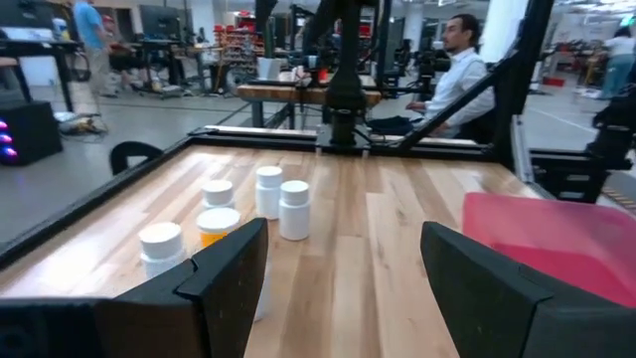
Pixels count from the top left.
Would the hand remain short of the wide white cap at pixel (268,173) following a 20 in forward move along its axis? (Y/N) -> N.
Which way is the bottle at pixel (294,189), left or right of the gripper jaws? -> Looks like left.
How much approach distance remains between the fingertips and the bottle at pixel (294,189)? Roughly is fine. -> Roughly 28 cm.
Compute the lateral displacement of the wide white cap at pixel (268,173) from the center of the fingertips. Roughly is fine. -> Estimate: 8 cm left.
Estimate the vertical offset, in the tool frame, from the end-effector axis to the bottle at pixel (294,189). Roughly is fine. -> You'd move 9 cm down.
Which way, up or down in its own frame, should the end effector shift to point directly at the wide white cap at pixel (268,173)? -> Move down.
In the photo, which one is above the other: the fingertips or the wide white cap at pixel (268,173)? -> In the photo, the wide white cap at pixel (268,173) is above the fingertips.
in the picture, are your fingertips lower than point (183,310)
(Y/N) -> N.
